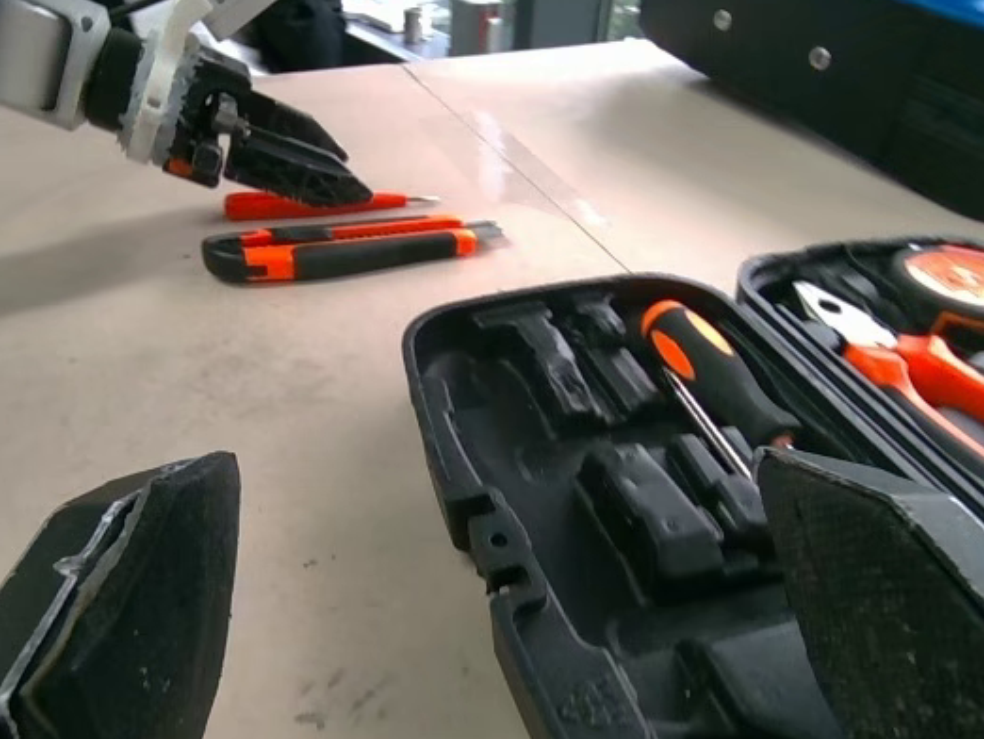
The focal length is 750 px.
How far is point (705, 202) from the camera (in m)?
0.42
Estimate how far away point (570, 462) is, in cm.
25.4
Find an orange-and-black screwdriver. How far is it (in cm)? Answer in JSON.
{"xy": [688, 344], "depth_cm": 27.9}
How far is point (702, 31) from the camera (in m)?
0.51
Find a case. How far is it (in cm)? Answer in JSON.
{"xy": [651, 651], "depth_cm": 19.8}
